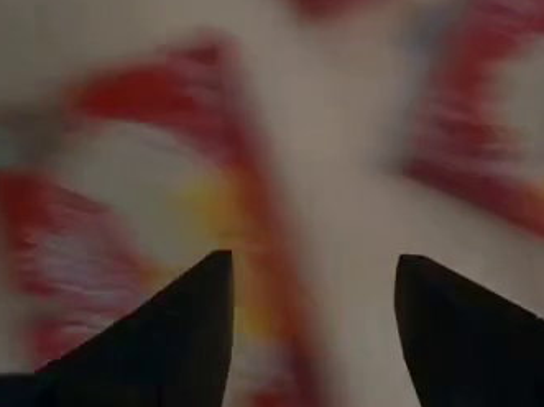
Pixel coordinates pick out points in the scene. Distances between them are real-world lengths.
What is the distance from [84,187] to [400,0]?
0.138 meters

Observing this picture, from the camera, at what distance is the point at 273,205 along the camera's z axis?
19.9 centimetres

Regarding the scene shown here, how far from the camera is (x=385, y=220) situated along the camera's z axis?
7.89 inches

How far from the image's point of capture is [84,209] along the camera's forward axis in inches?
7.59

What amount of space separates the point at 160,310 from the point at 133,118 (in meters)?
0.132

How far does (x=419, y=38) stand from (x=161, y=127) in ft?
0.338

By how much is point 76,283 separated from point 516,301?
16.2 centimetres

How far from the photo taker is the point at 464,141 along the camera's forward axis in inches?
7.46

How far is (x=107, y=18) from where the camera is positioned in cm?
20.3

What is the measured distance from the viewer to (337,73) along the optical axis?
0.659 feet

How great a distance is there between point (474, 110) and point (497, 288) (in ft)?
0.218

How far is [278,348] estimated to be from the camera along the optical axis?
0.641ft

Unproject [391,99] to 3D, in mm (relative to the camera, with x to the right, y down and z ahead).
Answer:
(45, -40, 200)

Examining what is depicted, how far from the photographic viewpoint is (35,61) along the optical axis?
8.03 inches

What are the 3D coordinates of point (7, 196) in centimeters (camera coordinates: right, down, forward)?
(-9.8, -0.3, 19.7)

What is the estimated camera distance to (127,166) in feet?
0.664

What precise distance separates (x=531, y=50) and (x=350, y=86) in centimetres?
6.7

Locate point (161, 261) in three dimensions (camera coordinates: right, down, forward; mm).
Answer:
(-40, 21, 196)
